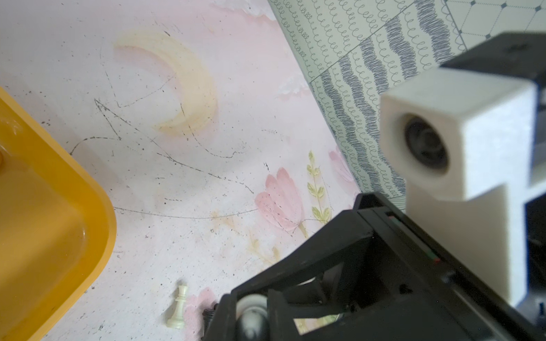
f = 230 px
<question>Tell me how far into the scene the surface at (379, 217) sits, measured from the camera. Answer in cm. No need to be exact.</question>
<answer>13 cm</answer>
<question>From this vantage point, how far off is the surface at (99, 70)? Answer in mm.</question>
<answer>259 mm</answer>
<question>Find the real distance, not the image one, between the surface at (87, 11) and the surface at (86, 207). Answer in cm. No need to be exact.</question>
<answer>23 cm</answer>
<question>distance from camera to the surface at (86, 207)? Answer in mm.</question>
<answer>196 mm</answer>
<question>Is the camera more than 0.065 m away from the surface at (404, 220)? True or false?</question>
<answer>True</answer>
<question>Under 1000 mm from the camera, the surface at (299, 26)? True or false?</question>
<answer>True</answer>
